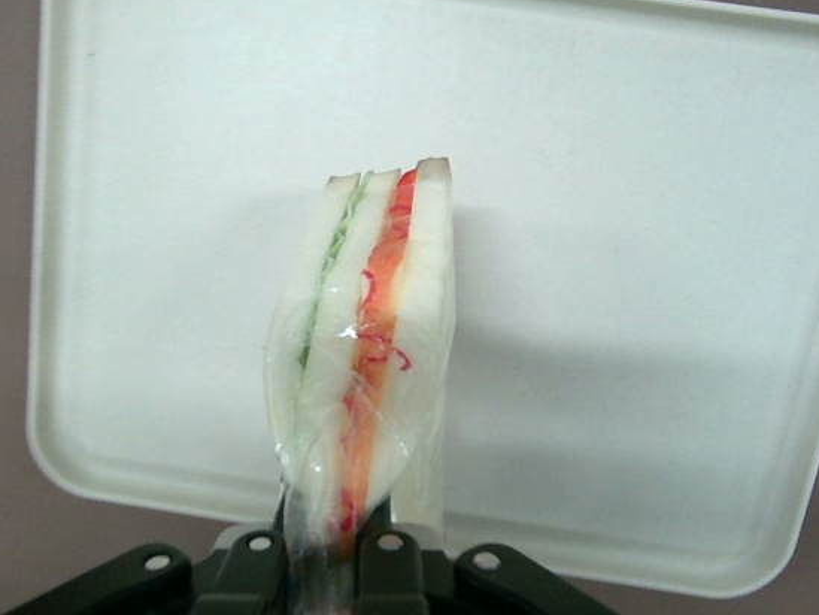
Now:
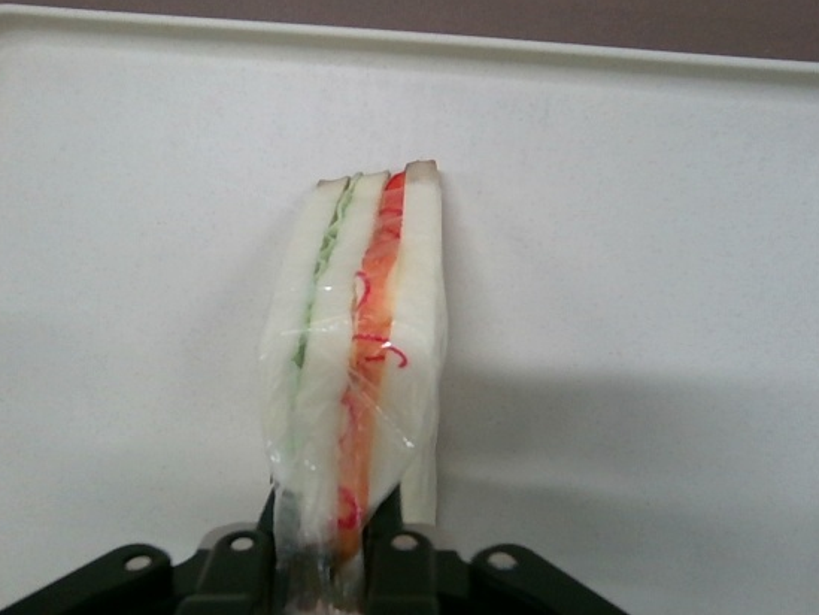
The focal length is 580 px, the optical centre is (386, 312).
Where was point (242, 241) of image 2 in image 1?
[312, 142]
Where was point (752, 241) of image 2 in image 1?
[731, 161]
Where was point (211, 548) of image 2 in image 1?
on the gripper
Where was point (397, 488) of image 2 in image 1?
on the gripper
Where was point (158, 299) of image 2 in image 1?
[239, 189]
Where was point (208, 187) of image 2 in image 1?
[284, 94]
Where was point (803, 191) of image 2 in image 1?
[776, 122]
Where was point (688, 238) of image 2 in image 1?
[680, 156]
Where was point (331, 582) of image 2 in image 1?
moved
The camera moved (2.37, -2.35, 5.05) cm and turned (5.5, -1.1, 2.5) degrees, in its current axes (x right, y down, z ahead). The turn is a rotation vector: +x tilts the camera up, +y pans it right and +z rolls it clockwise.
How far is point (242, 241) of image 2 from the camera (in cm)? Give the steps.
Match in image 1: (312, 142)
Lens distortion: small
With the camera's turn undone = (312, 142) rotated by (-5.5, 1.1, -2.5) degrees = (319, 204)
Disparity in x = 319 - 242 = 77 px
Pixels from centre = 319 - 386 = -67 px
Depth = (focal length × move right - pixels from centre × move ahead) / disparity = (580 × 2.37 - (-67) × 5.05) / 77 = (1374.6 - (-338.35)) / 77 = 1712.95 / 77 = 22.2 cm
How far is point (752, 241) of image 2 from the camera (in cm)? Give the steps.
Match in image 1: (731, 161)
Lens distortion: small
With the camera's turn undone = (731, 161) rotated by (-5.5, 1.1, -2.5) degrees = (733, 203)
Disparity in y = 203 - 241 = -38 px
Pixels from centre = 203 - 312 = -109 px
Depth = (focal length × move down - pixels from centre × move ahead) / disparity = (580 × (-2.35) - (-109) × 5.05) / (-38) = (-1363 - (-550.45)) / (-38) = -812.55 / (-38) = 21.4 cm
